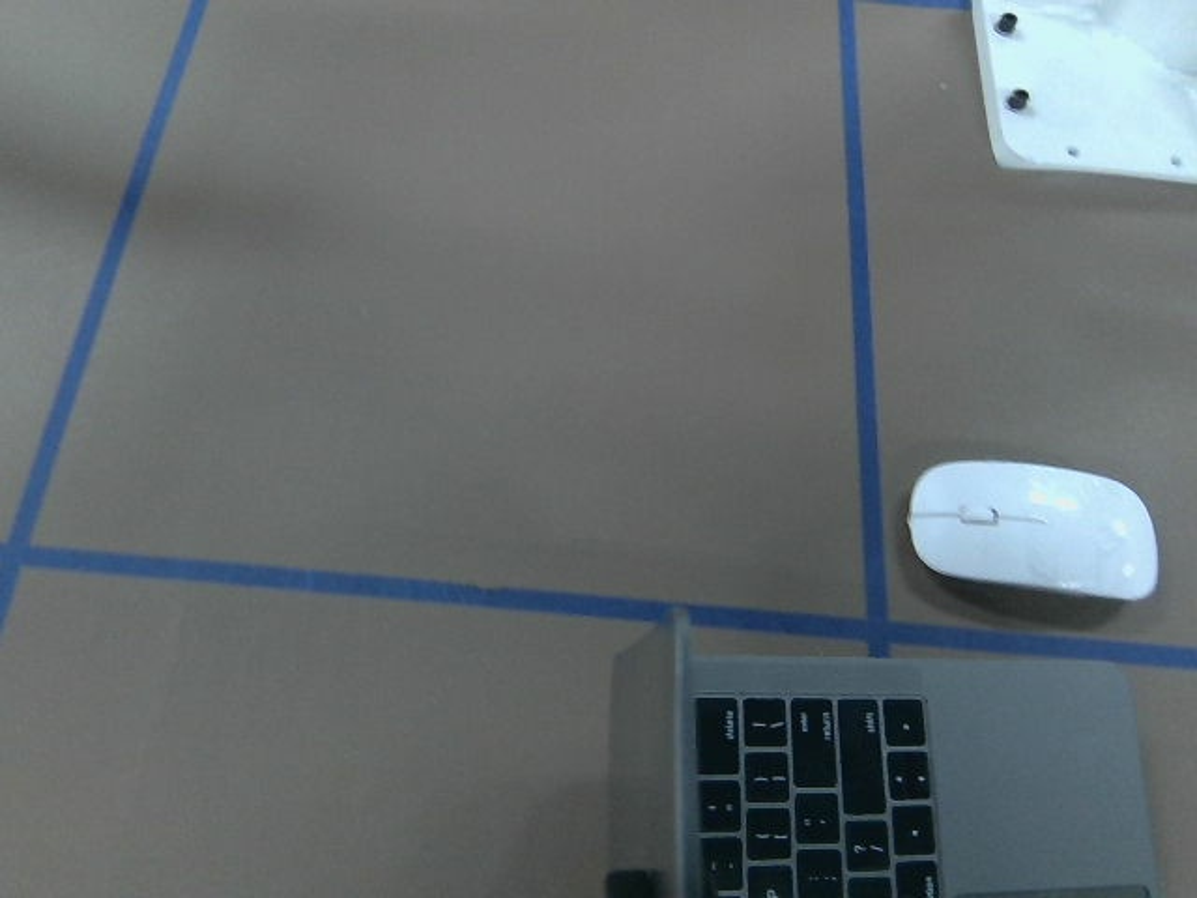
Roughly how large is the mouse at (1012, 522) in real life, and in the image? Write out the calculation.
Actual size ≈ 11.1 cm
Opposite edges: (909, 508), (1155, 543)
Apparent size = √((1155 − 909)² + (543 − 508)²) = 248 px
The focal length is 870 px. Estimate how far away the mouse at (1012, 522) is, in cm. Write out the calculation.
Depth = focal length × actual size ÷ apparent size = 870 × 11.1 ÷ 248 = 38.9 cm
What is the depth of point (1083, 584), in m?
0.389
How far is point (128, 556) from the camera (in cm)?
39.7
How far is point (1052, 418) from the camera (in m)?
0.441
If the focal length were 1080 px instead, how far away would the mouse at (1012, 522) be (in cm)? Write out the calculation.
Depth = focal length × actual size ÷ apparent size = 1080 × 11.1 ÷ 248 = 48.3 cm
